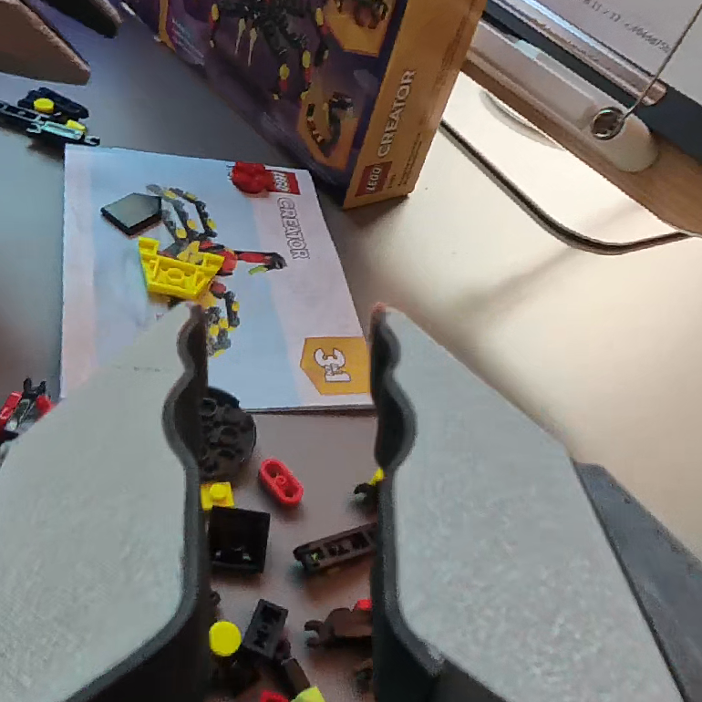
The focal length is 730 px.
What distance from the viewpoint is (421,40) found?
0.28 metres

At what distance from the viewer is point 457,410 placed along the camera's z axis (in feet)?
0.34

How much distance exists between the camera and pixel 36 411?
199 millimetres

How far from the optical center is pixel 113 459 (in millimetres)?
91

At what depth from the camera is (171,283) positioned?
0.820 ft

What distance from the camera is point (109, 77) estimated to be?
345 millimetres
